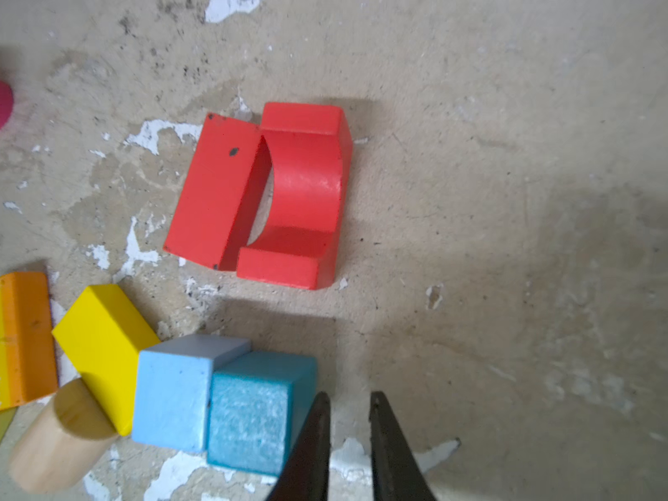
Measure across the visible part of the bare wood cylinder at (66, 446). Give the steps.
Actual size ≈ 2.8 cm
Opposite edges: (35, 420), (92, 467)
Size in the image = √((92 - 35)² + (467 - 420)²) = 74 px
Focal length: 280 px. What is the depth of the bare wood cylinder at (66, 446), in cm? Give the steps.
Depth = focal length × actual size / size in the image = 280 × 2.8 / 74 = 10.6 cm
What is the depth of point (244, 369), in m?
0.100
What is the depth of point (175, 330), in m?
0.134
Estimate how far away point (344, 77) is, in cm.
13.0
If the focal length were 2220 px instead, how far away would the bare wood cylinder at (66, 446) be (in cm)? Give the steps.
Depth = focal length × actual size / size in the image = 2220 × 2.8 / 74 = 84.0 cm
